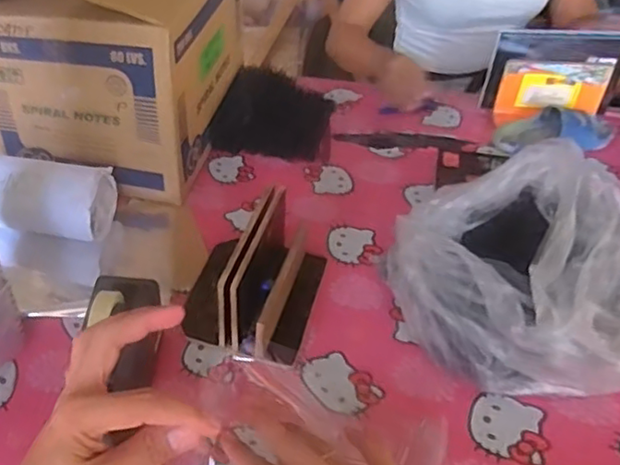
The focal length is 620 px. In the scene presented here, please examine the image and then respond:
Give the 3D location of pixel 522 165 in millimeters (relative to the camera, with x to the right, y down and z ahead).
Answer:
(240, -81, 814)

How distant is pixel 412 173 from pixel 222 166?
312 millimetres

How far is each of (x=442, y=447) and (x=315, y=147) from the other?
596 millimetres

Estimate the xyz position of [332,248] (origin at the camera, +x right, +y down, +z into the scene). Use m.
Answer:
(0.027, 0.022, 0.934)

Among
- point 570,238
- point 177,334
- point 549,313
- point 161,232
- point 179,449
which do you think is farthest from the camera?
point 161,232

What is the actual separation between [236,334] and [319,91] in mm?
695

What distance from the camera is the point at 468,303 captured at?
2.416 ft

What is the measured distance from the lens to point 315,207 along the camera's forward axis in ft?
3.302

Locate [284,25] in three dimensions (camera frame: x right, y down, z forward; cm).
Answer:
(-10.9, -83.8, 253.0)

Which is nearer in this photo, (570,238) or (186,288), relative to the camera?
(570,238)

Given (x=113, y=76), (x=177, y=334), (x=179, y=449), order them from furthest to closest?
(x=113, y=76), (x=177, y=334), (x=179, y=449)

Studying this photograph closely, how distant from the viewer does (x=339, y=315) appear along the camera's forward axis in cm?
83.3

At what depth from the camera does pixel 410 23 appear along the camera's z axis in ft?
4.695

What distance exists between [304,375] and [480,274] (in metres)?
0.222

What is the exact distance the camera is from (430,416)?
725mm

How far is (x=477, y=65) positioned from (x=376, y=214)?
25.77 inches

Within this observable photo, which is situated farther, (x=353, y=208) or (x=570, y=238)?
(x=353, y=208)

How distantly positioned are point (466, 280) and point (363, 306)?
15.3 centimetres

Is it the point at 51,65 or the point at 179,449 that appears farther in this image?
the point at 51,65

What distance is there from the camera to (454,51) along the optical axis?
147.6cm

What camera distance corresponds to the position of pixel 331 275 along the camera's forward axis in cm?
88.5

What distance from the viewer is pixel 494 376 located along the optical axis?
741mm

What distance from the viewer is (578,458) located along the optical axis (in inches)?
28.33
